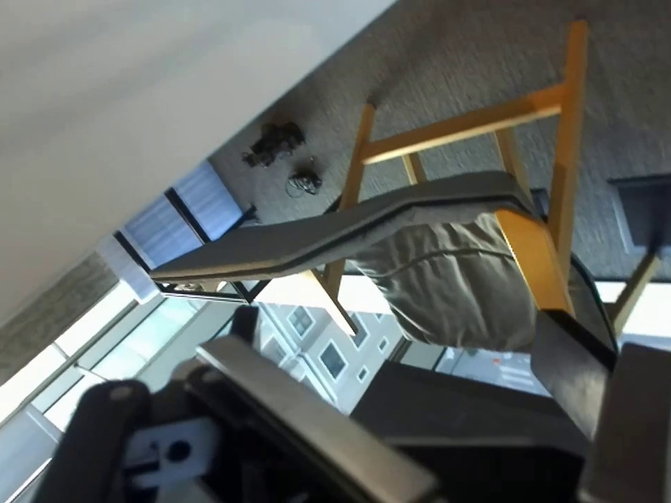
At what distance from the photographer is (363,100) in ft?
6.658

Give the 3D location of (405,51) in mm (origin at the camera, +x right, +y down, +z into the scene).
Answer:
(236, -681, 1770)

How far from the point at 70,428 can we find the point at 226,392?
0.030m

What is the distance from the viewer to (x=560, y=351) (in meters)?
0.152

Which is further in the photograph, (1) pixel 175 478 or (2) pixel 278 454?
(1) pixel 175 478

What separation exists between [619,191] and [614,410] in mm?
1810

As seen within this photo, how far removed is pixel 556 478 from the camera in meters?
0.088

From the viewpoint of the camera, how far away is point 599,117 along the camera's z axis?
156.3 centimetres

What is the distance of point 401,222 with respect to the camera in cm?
107.2

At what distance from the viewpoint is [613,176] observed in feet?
5.462

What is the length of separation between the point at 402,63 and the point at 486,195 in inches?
34.99

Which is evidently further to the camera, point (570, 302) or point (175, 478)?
point (570, 302)

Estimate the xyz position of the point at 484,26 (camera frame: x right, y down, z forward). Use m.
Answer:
(0.439, -0.666, 1.560)

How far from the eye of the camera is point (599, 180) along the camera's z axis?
5.587 feet

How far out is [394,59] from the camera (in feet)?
5.978

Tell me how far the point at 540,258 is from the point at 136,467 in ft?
3.660

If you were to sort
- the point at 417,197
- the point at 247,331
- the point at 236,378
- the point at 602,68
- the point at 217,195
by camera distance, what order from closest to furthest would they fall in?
1. the point at 236,378
2. the point at 247,331
3. the point at 417,197
4. the point at 602,68
5. the point at 217,195
